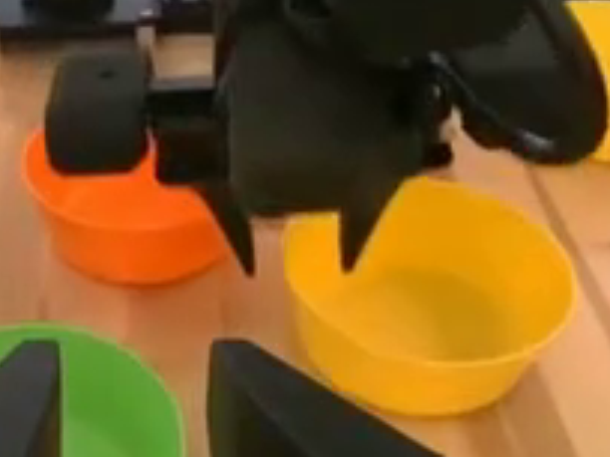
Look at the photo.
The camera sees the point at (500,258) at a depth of 47 centimetres.
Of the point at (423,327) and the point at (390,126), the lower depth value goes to the point at (390,126).
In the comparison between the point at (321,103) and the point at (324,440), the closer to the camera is the point at (324,440).
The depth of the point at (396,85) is 32 centimetres.
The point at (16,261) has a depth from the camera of 48 centimetres.
